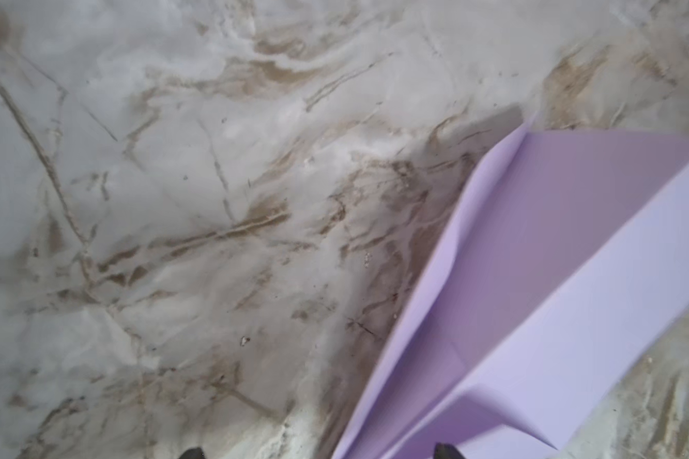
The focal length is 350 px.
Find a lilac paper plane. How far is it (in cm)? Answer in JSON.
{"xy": [567, 264], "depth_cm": 12.0}
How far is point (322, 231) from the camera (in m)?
0.157
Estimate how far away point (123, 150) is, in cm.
14.2
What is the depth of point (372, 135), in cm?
16.6
